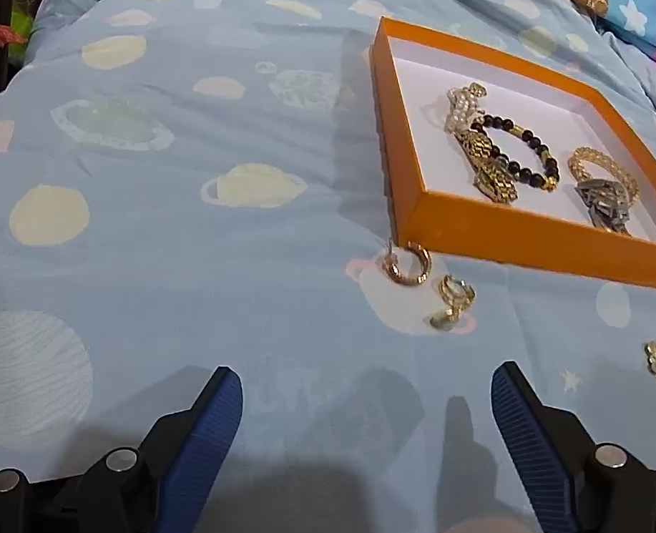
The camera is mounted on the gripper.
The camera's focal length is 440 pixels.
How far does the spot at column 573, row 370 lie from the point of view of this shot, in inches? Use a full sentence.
From the viewpoint of this photo, the spot at column 573, row 370 is 6.2 in away.
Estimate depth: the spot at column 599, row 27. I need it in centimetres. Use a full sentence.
The estimated depth of the spot at column 599, row 27 from the camera is 54.6 cm.
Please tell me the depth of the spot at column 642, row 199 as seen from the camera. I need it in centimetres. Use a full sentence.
The spot at column 642, row 199 has a depth from the camera of 26.1 cm.
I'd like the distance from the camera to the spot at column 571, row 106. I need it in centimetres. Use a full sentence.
The spot at column 571, row 106 sits 32.9 cm from the camera.
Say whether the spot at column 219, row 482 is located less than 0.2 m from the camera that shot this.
yes
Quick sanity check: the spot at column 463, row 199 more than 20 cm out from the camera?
no
